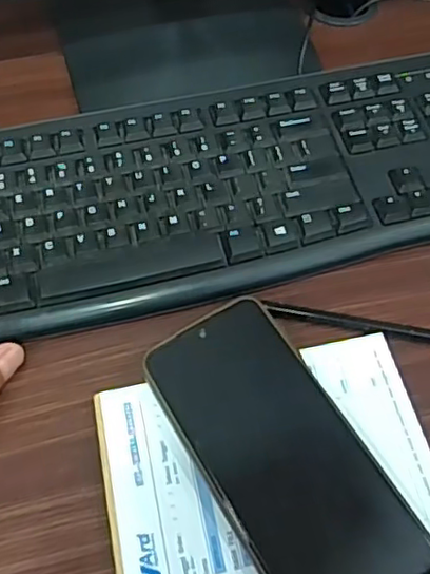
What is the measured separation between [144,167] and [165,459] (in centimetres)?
18.1

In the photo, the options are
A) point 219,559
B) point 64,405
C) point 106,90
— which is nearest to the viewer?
point 219,559

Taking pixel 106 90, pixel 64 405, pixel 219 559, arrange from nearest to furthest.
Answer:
pixel 219 559 → pixel 64 405 → pixel 106 90

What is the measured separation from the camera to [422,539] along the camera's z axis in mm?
332

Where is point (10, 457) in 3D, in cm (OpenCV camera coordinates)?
(-10.9, 8.7, 36.2)

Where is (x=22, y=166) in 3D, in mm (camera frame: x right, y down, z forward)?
(-126, -80, 421)

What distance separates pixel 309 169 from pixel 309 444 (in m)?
0.175

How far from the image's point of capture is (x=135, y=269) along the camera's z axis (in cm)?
39.6

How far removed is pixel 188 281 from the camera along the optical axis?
39.7cm

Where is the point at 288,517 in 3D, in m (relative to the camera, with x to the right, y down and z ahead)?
(0.035, 0.109, 0.336)

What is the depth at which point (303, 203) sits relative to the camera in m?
0.413

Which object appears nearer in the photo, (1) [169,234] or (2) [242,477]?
(2) [242,477]

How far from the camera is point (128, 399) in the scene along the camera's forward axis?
0.367m

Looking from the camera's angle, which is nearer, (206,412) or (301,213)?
(206,412)

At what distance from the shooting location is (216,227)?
0.404m

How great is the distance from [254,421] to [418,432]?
3.52 inches

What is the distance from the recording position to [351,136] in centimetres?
43.9

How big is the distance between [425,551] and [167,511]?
0.125 m

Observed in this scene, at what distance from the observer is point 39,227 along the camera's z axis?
0.401m

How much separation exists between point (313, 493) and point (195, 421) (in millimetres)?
68

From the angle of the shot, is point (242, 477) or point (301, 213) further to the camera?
point (301, 213)

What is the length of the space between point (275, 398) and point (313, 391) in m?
0.021

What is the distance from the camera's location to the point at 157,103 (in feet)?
1.470
